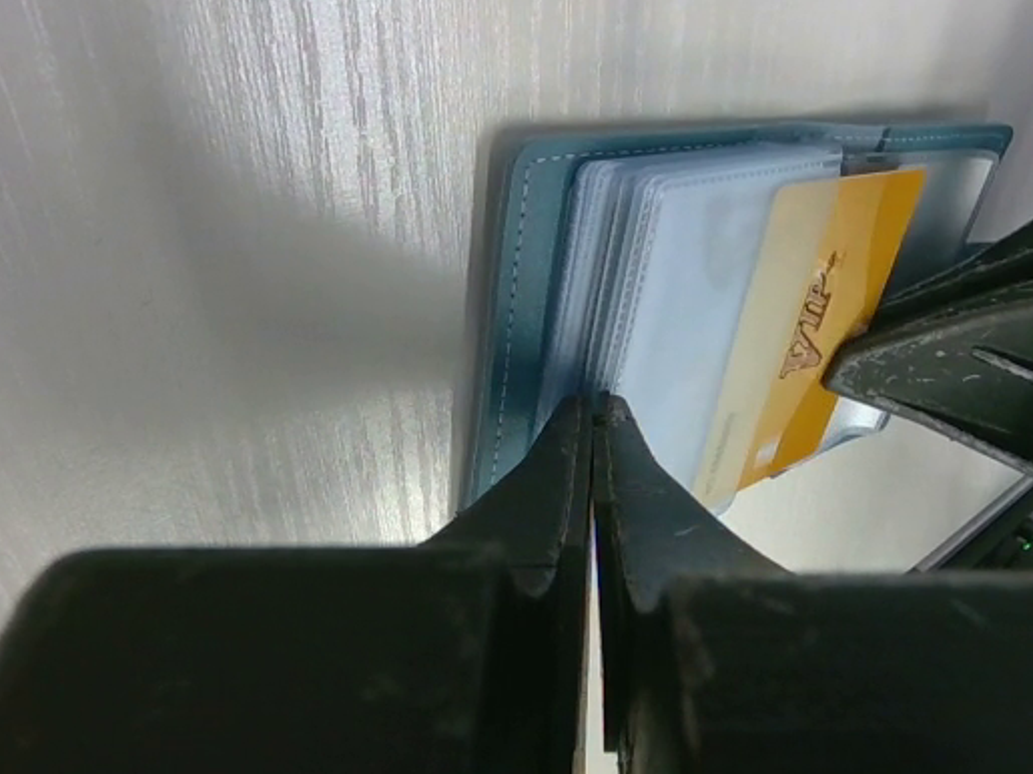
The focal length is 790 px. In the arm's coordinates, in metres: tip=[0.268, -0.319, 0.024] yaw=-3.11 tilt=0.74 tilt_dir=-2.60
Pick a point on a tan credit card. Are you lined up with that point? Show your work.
Tan credit card: pixel (833, 233)
Going straight down, the gripper lands at: (556, 388)
Offset right in the picture ≈ 0.063 m
Offset up in the picture ≈ 0.022 m
Picture right, in the arm's axes = (cos(yaw), sin(yaw)) = (cos(-3.11), sin(-3.11)) = (-1.000, -0.032)
Picture up, in the arm's axes = (-sin(yaw), cos(yaw)) = (0.032, -1.000)
Move = offset right * picture right + offset up * picture up = 0.063 * (-1.000, -0.032) + 0.022 * (0.032, -1.000) = (-0.062, -0.024) m
Goal = tip + move = (0.268, -0.319) + (-0.062, -0.024) = (0.206, -0.343) m
Distance to move = sqrt((-0.062)^2 + (-0.024)^2) = 0.066 m
Lined up (within 0.02 m)? 0.066 >= 0.02, so no
